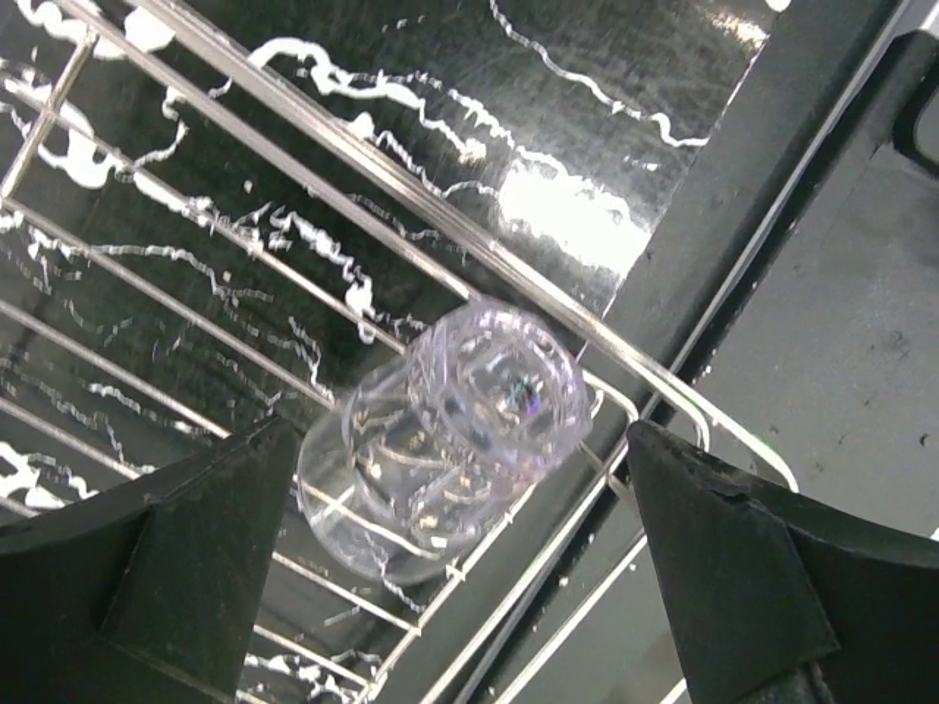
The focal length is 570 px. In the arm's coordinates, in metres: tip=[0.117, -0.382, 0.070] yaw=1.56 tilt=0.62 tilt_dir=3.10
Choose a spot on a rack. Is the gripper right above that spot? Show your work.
Rack: at (194, 33)
Where the gripper would land: (461, 371)
Offset right in the picture ≈ -0.084 m
Offset up in the picture ≈ 0.108 m
Picture right, in the arm's axes = (cos(yaw), sin(yaw)) = (cos(1.56), sin(1.56)) = (0.011, 1.000)
Picture up, in the arm's axes = (-sin(yaw), cos(yaw)) = (-1.000, 0.011)
Move = offset right × picture right + offset up × picture up = -0.084 × (0.011, 1.000) + 0.108 × (-1.000, 0.011) = (-0.109, -0.083) m
Target = tip + move = (0.117, -0.382) + (-0.109, -0.083) = (0.008, -0.465) m
Length of the move = √((-0.109)² + (-0.083)²) = 0.137 m
Lined up (within 0.02 m)? 0.137 ≥ 0.02, so no
